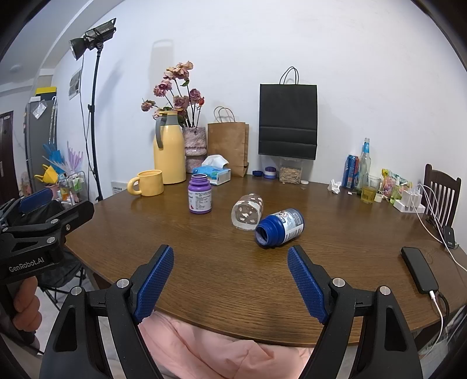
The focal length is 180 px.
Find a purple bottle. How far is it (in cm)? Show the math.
Pixel: (200, 198)
Endpoints: (187, 193), (211, 193)
Size in the image = 211 - 187 = 24 px
Actual size ≈ 6.3 cm
Distance = focal length × actual size / size in the image = 180 × 6.3 / 24 = 47.2 cm
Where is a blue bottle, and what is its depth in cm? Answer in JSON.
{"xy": [279, 228], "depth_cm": 32.1}
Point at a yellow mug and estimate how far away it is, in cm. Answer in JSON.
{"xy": [147, 183], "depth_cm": 57.1}
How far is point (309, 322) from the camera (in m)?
0.18
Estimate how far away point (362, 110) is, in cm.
62.2
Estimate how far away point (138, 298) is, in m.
0.06
